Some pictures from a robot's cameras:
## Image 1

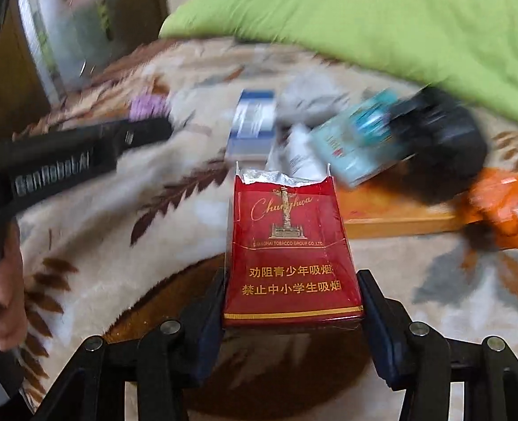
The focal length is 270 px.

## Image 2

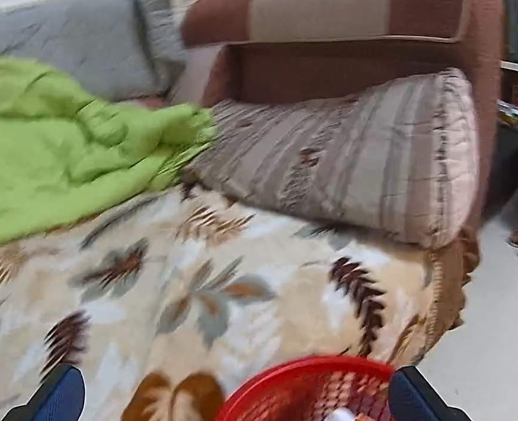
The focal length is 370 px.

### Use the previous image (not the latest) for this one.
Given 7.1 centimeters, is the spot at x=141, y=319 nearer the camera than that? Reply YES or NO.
NO.

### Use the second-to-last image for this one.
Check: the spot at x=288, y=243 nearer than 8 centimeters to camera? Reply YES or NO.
NO.

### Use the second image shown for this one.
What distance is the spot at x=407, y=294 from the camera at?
Judging by eye, the spot at x=407, y=294 is 45.1 centimeters from the camera.

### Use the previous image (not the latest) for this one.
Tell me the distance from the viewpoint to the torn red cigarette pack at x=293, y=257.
The camera sees the torn red cigarette pack at x=293, y=257 at a depth of 11.0 centimeters.

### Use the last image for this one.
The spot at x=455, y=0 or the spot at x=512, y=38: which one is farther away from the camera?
Looking at the spot at x=455, y=0 and the spot at x=512, y=38, the one further back is the spot at x=512, y=38.

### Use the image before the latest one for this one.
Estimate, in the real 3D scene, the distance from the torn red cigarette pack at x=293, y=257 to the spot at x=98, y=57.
The distance of the torn red cigarette pack at x=293, y=257 from the spot at x=98, y=57 is about 100.5 centimeters.

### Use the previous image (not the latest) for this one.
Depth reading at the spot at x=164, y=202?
The camera depth at the spot at x=164, y=202 is 20.7 centimeters.

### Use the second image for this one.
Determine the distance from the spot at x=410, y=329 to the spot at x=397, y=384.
From the spot at x=410, y=329 to the spot at x=397, y=384 it is 43.3 centimeters.

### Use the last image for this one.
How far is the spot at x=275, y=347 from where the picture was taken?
The photo places the spot at x=275, y=347 at a depth of 35.0 centimeters.

